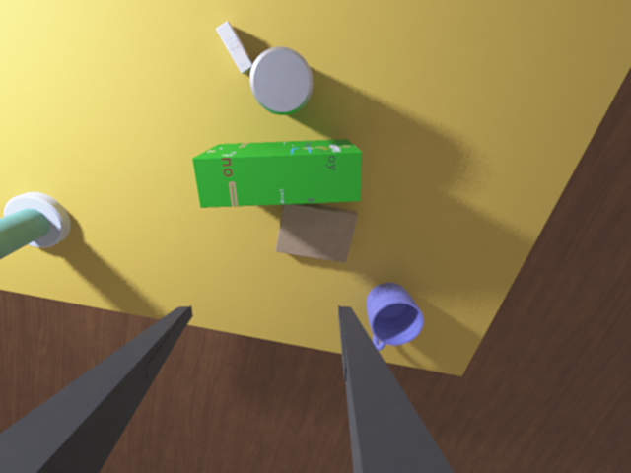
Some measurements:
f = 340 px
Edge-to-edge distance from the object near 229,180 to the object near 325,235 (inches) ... 1.2
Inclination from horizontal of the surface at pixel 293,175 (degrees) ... 0
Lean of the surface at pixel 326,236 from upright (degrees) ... 90
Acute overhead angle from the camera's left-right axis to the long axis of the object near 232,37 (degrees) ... 61
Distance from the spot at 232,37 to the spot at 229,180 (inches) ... 7.9
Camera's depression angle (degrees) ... 68
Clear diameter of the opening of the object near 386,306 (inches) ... 3.3
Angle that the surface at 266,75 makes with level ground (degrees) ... 0
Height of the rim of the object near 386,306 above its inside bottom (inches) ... 2.7
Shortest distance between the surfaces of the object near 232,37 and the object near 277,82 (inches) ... 0.4
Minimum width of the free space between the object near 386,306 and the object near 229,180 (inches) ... 8.2
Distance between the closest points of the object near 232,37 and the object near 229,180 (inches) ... 3.8
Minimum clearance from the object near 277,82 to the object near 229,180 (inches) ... 1.7
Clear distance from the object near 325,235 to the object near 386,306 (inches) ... 3.3
